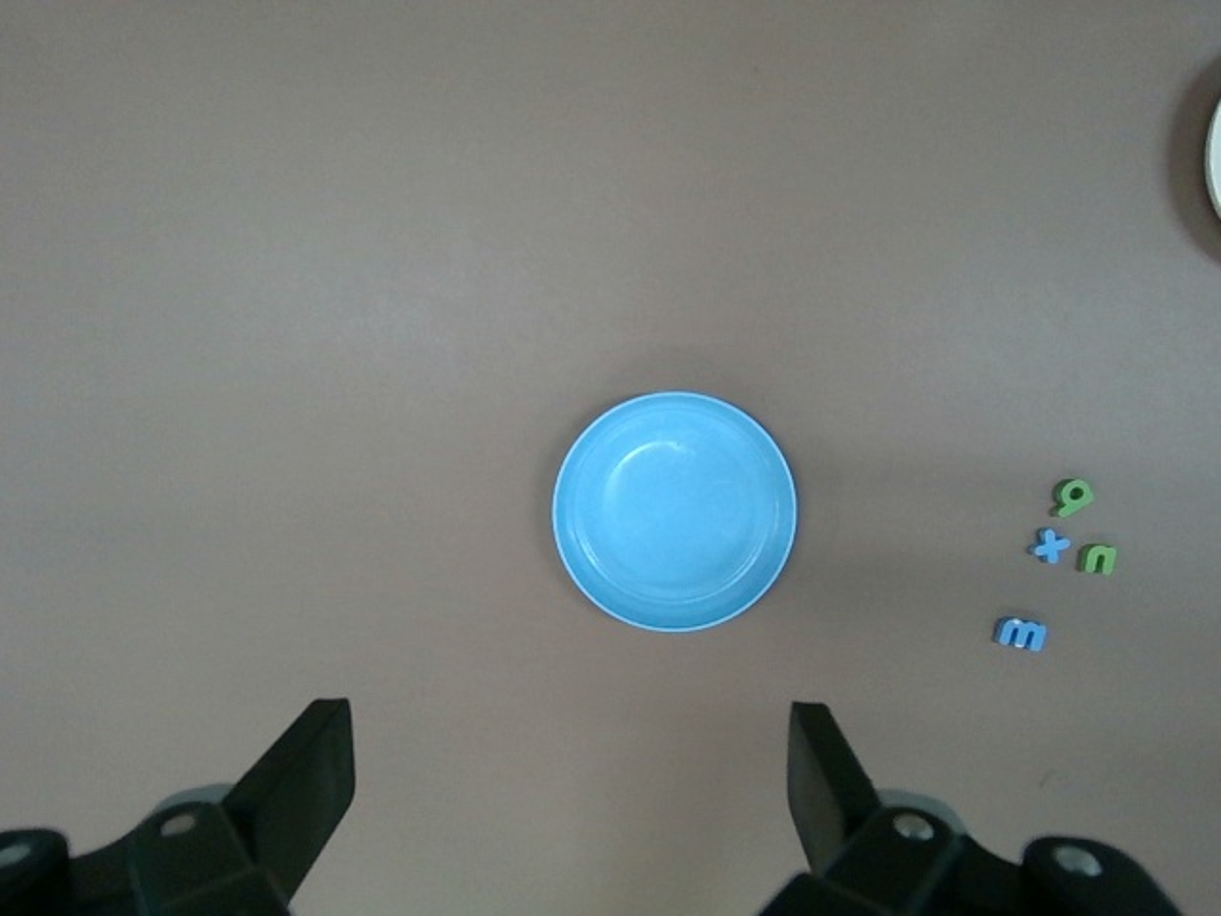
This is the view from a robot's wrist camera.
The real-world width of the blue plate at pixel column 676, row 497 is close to 0.199 m.
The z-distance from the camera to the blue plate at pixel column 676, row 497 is 0.626 m.
